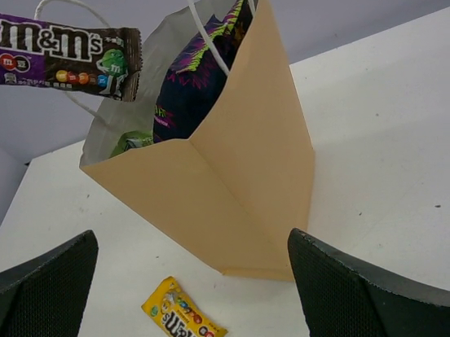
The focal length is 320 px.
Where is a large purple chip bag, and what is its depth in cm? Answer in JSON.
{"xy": [23, 51], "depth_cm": 22.5}
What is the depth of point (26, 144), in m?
0.93
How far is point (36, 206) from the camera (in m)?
0.81
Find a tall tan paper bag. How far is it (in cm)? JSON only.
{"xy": [226, 190], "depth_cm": 25.5}
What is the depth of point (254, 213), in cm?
28.7
